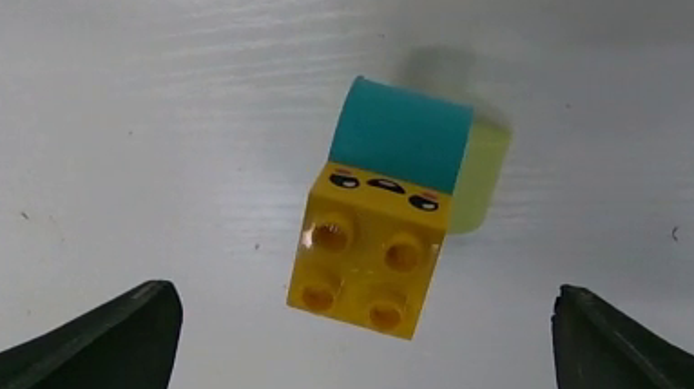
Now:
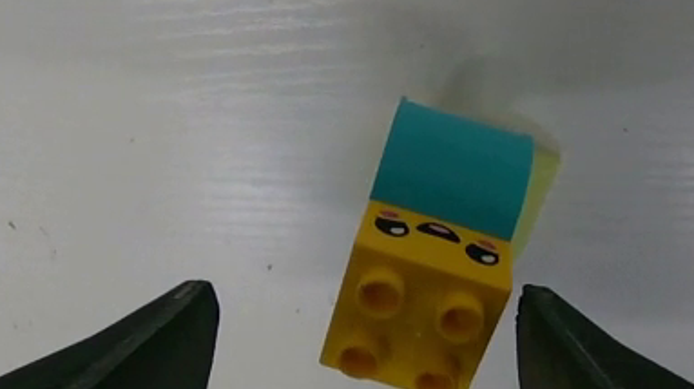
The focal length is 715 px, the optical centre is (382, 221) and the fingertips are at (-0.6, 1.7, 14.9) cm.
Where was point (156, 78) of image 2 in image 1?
[148, 76]
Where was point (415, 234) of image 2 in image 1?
[365, 187]
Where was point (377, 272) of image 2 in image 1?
[330, 217]
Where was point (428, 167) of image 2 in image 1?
[378, 133]
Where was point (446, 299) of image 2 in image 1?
[390, 238]
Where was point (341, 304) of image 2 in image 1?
[300, 248]
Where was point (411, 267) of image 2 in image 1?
[359, 211]
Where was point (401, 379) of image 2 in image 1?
[356, 314]
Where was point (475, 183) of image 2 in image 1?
[419, 145]
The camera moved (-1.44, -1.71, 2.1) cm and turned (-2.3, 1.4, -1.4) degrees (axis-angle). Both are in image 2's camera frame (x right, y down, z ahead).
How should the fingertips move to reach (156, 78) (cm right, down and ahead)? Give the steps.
In image 1: (148, 76)
Lens distortion: small
Without the rotation = (148, 76) rotated by (2.3, -1.4, 1.4) degrees = (130, 38)
Disparity in y = 38 - 78 = -40 px
Pixels from centre = 38 - 221 = -183 px
Depth = (focal length * move down - pixels from centre * move ahead) / disparity = (715 * (-1.71) - (-183) * 2.1) / (-40) = (-1222.65 - (-384.3)) / (-40) = -838.35 / (-40) = 21.0 cm
Right of the camera = (x - centre x) * depth / focal length = (156 - 382) * 21.0 / 715 = -6.6 cm
Down from the camera = (y - centre y) * depth / focal length = (78 - 221) * 21.0 / 715 = -4.2 cm
Offset = (right, down, depth) - fingertips = (-6.6, -4.2, 21.0) - (-0.6, 1.7, 14.9) = (-6.0, -5.9, 6.1) cm
Between the fingers? no
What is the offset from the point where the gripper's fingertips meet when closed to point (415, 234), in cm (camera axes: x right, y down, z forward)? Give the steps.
In image 1: (365, 187)
Lens distortion: small
Without the rotation = (365, 187) rotated by (2.3, -1.4, 1.4) degrees = (349, 158)
Disparity in y = 158 - 234 = -76 px
Pixels from centre = 158 - 221 = -63 px
Depth = (focal length * move down - pixels from centre * move ahead) / disparity = (715 * (-1.71) - (-63) * 2.1) / (-76) = (-1222.65 - (-132.3)) / (-76) = -1090.35 / (-76) = 14.3 cm
Right of the camera = (x - centre x) * depth / focal length = (415 - 382) * 14.3 / 715 = 0.7 cm
Down from the camera = (y - centre y) * depth / focal length = (234 - 221) * 14.3 / 715 = 0.3 cm
Offset = (right, down, depth) - fingertips = (0.7, 0.3, 14.3) - (-0.6, 1.7, 14.9) = (1.3, -1.4, -0.6) cm
Between the fingers? maybe
